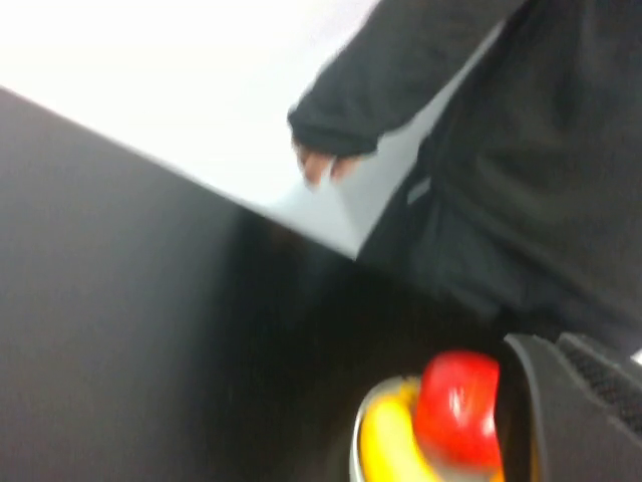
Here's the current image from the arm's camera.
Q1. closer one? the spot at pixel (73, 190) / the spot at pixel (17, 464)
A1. spot at pixel (17, 464)

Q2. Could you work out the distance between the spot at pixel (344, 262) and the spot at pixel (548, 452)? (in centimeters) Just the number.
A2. 57.3

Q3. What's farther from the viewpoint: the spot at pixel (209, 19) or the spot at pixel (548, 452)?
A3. spot at pixel (209, 19)

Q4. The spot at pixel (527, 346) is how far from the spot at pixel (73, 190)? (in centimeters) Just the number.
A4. 48.4

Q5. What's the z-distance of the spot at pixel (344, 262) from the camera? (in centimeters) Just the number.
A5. 64.2

